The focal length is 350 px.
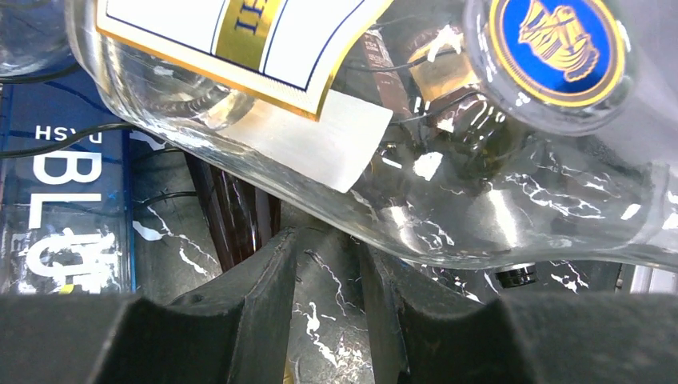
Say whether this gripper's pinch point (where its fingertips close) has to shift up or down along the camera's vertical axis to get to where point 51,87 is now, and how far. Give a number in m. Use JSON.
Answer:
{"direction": "up", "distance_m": 0.080}

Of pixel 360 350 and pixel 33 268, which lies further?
pixel 360 350

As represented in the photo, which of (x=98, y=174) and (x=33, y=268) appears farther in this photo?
(x=98, y=174)

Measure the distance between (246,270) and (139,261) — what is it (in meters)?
0.189

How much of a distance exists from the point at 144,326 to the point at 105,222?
0.585 ft

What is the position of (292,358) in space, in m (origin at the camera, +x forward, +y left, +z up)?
(0.245, 0.029, -0.116)

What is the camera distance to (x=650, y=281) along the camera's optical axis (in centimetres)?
33.4

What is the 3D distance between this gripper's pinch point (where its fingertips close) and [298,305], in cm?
12.8

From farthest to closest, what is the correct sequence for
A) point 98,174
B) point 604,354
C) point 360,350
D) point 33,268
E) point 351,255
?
point 351,255 > point 360,350 > point 98,174 > point 33,268 > point 604,354

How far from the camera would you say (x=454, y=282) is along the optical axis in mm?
289

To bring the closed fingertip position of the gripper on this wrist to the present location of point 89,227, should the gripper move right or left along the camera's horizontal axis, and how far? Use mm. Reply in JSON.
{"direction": "left", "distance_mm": 124}

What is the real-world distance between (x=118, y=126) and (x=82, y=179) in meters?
0.039

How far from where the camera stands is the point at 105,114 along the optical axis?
0.205 meters

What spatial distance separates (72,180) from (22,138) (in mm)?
33

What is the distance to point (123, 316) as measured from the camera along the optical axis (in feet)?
0.107

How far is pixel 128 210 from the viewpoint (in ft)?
0.634

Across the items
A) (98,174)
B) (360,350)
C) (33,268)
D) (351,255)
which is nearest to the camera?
(33,268)

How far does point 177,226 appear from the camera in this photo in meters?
0.258

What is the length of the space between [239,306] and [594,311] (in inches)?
2.26

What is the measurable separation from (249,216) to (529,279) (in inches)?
7.70

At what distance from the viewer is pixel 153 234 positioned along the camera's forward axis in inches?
9.95

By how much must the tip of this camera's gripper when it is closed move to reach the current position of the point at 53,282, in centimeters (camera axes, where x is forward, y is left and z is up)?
(1.3, 13.0, -2.4)

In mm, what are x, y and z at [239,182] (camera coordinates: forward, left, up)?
(220, 59, 8)

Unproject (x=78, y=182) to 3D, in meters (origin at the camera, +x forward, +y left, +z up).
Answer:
(0.183, 0.136, 0.007)

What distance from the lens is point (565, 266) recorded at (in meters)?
0.317

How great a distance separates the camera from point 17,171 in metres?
0.173

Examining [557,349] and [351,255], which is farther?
[351,255]
